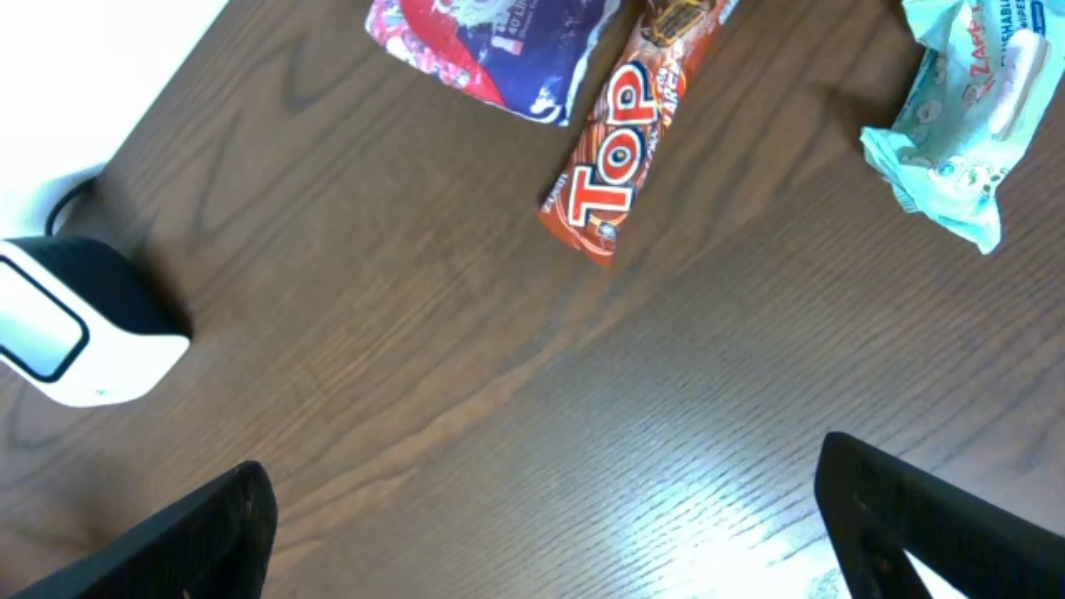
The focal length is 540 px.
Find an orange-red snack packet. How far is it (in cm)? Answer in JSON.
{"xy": [586, 207], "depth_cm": 29.6}
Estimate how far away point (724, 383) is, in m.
0.305
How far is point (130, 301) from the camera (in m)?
0.398
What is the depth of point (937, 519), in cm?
6.6
